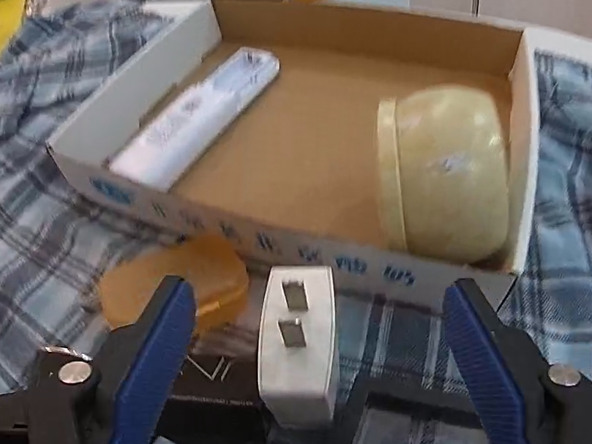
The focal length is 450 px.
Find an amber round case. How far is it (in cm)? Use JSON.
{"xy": [206, 270], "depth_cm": 17.6}
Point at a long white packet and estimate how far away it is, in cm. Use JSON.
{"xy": [196, 114], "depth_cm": 26.1}
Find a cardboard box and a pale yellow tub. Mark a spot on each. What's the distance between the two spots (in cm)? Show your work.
Cardboard box: pixel (200, 224), depth ≈ 19.6 cm
Pale yellow tub: pixel (445, 172), depth ≈ 14.7 cm
Gap across the image ≈ 9.8 cm
Depth gap = 19.6 − 14.7 = 4.9 cm
Total distance = √(gap across the image² + depth gap²) = √(9.8² + 4.9²) = 11.0 cm
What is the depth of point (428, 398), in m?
0.15
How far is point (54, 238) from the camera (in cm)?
22.3
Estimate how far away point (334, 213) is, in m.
0.22
